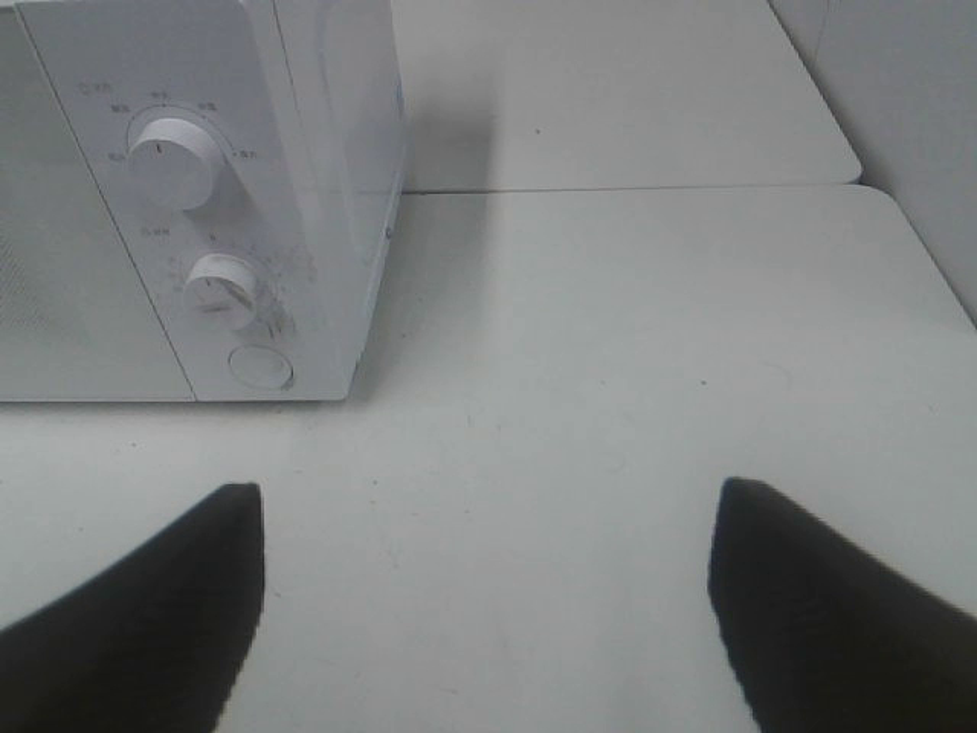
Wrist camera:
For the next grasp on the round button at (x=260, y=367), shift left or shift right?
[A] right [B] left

B

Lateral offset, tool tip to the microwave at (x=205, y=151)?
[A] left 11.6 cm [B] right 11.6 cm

A

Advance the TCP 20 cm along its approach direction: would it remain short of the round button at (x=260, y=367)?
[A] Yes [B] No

A

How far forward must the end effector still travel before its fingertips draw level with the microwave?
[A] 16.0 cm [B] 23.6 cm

B

